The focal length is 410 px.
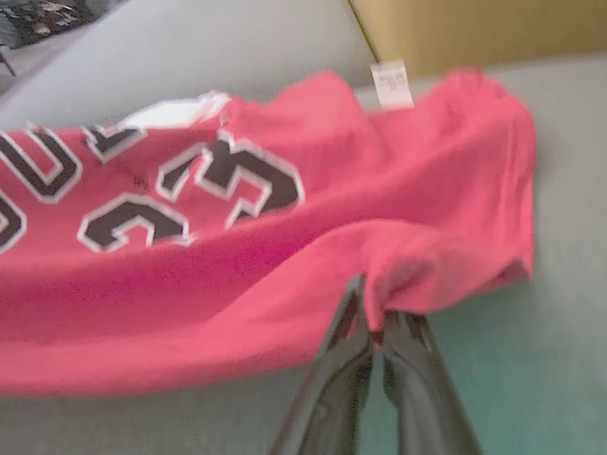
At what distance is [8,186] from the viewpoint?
201 millimetres

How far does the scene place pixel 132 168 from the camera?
0.22 m

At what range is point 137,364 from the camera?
14.7 cm

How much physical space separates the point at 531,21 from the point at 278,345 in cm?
47.9

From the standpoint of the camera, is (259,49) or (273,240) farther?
(259,49)

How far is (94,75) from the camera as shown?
63.2cm

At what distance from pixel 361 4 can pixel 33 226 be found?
64.7cm

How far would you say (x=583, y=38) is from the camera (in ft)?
1.46

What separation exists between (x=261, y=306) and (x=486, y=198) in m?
0.12

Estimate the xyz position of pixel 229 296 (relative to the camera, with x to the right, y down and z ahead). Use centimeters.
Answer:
(-2.9, 2.8, 17.2)

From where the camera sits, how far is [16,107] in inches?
24.94

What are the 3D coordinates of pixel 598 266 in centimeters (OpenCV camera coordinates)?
(12.9, 1.6, 16.2)

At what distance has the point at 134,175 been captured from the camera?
8.72 inches

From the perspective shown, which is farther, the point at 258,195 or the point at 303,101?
the point at 303,101

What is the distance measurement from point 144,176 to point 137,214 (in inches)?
0.89

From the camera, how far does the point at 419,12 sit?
1.490 feet

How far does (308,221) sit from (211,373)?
6.9 cm

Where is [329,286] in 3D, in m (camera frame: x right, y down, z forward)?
(0.009, 0.020, 0.143)

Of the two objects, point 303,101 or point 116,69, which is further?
point 116,69

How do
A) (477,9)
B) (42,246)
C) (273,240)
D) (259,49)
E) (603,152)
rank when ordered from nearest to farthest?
(273,240) < (42,246) < (603,152) < (477,9) < (259,49)

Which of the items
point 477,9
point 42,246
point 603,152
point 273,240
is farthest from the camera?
point 477,9

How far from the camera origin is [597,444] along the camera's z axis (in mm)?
115
